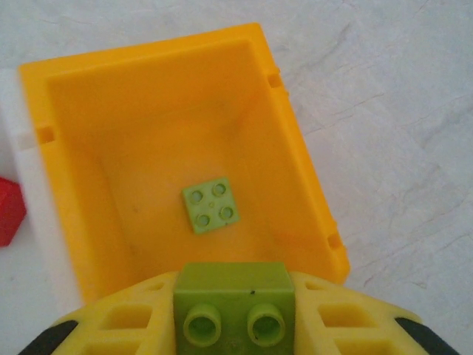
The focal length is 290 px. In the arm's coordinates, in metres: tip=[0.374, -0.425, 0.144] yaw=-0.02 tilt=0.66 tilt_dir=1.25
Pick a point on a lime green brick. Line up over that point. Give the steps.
Lime green brick: pixel (233, 285)
Where the gripper would land: (234, 288)
Error right in the image ≈ -0.004 m
Error up in the image ≈ 0.004 m
Image right, in the arm's axes = (cos(yaw), sin(yaw)) = (cos(-0.02), sin(-0.02)) = (1.000, -0.020)
Image up, in the arm's axes = (-sin(yaw), cos(yaw)) = (0.020, 1.000)
Move = error right · image right + error up · image up = -0.004 · (1.000, -0.020) + 0.004 · (0.020, 1.000) = (-0.004, 0.004) m
New position = tip + move = (0.374, -0.425) + (-0.004, 0.004) = (0.370, -0.421) m
Distance to move = √((-0.004)² + 0.004²) = 0.006 m
Lined up before moving (within 0.02 m)? 0.006 < 0.02, so yes
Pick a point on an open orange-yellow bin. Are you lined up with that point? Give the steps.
Open orange-yellow bin: pixel (295, 140)
Where the gripper would land: (234, 288)
Error right in the image ≈ 0.042 m
Error up in the image ≈ 0.063 m
Image right, in the arm's axes = (cos(yaw), sin(yaw)) = (cos(-0.02), sin(-0.02)) = (1.000, -0.020)
Image up, in the arm's axes = (-sin(yaw), cos(yaw)) = (0.020, 1.000)
Move = error right · image right + error up · image up = 0.042 · (1.000, -0.020) + 0.063 · (0.020, 1.000) = (0.043, 0.062) m
New position = tip + move = (0.374, -0.425) + (0.043, 0.062) = (0.417, -0.363) m
Distance to move = √(0.043² + 0.062²) = 0.075 m
Lined up (within 0.02 m)? 0.075 ≥ 0.02, so no
